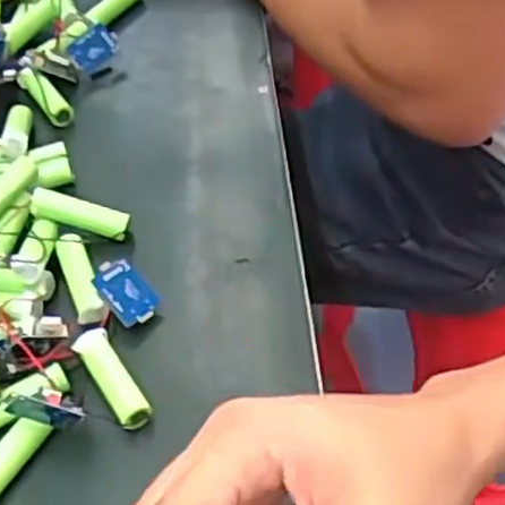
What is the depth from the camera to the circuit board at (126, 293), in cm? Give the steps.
Edges: (104, 262), (148, 321)
True size parallel to the image plane ≈ 3.5 cm
Size in the image = √((148 - 104)² + (321 - 262)²) = 74 px
Focal length ≈ 830 px
Depth = focal length · true size / size in the image = 830 · 3.5 / 74 = 39.3 cm
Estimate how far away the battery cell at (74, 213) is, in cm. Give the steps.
Edges: (31, 199), (127, 228)
True size parallel to the image plane ≈ 5.2 cm
Size in the image = √((127 - 31)² + (228 - 199)²) = 100 px
Depth = focal length · true size / size in the image = 830 · 5.2 / 100 = 43.2 cm
